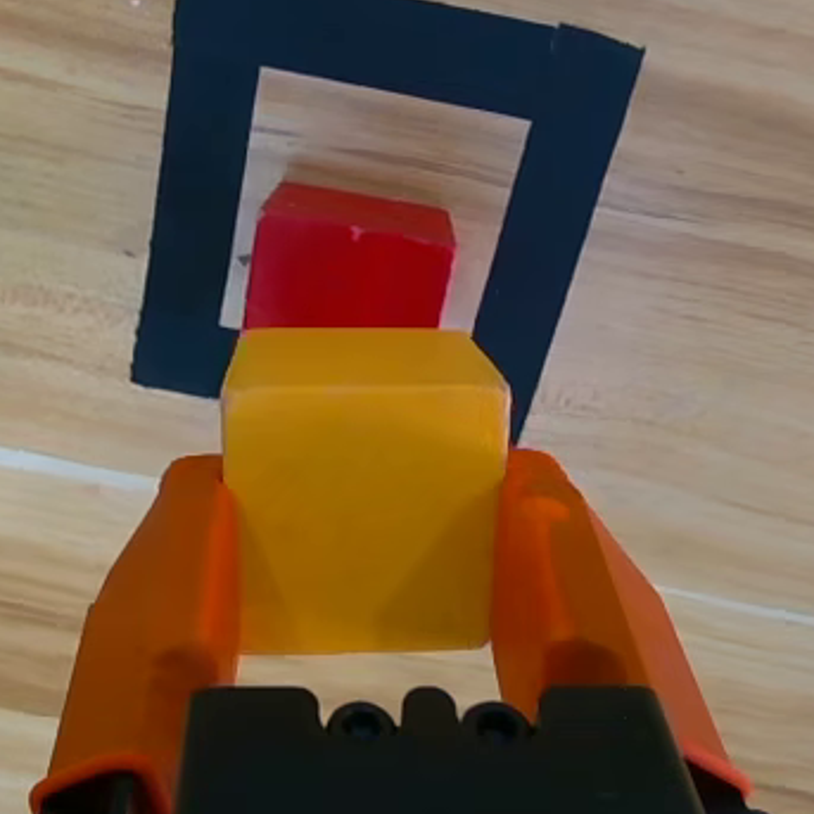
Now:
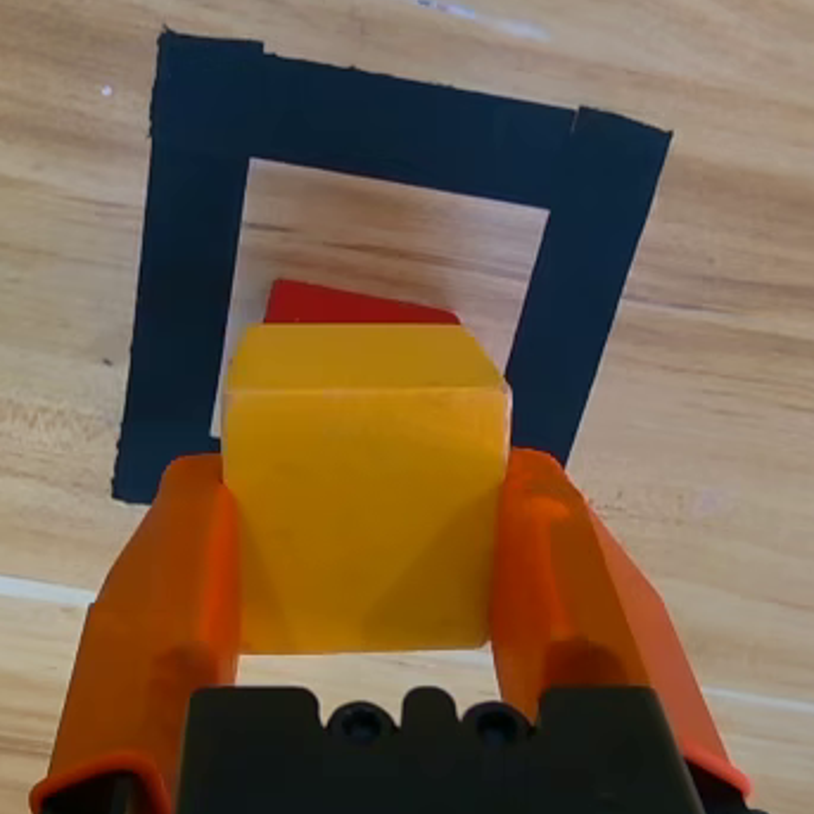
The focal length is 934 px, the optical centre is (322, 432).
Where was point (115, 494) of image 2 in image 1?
[133, 378]
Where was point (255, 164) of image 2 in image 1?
[264, 73]
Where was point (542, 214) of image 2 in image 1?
[524, 125]
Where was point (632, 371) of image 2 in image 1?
[606, 275]
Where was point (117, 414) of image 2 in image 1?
[137, 302]
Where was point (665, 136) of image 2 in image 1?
[638, 53]
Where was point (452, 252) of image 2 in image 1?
[441, 158]
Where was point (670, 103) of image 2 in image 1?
[642, 21]
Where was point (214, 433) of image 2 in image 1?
[224, 323]
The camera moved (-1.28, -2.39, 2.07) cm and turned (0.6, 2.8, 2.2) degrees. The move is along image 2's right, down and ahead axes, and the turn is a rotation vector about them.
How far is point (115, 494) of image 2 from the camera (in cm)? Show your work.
In image 1: (133, 378)
Lens distortion: small
With the camera's turn undone = (133, 378) rotated by (-0.6, -2.8, -2.2) degrees = (83, 396)
Parallax in y = 396 − 494 = -98 px
Pixels from centre = 396 − 432 = -36 px
Depth = (focal length × move down − pixels from centre × move ahead) ÷ parallax = (934 × (-2.39) − (-36) × 2.07) ÷ (-98) = (-2232.26 − (-74.52)) ÷ (-98) = -2157.74 ÷ (-98) = 22.0 cm
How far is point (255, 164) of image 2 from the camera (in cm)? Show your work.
In image 1: (264, 73)
Lens distortion: small
With the camera's turn undone = (264, 73) rotated by (-0.6, -2.8, -2.2) degrees = (205, 86)
Parallax in y = 86 − 164 = -78 px
Pixels from centre = 86 − 432 = -346 px
Depth = (focal length × move down − pixels from centre × move ahead) ÷ parallax = (934 × (-2.39) − (-346) × 2.07) ÷ (-78) = (-2232.26 − (-716.22)) ÷ (-78) = -1516.04 ÷ (-78) = 19.4 cm
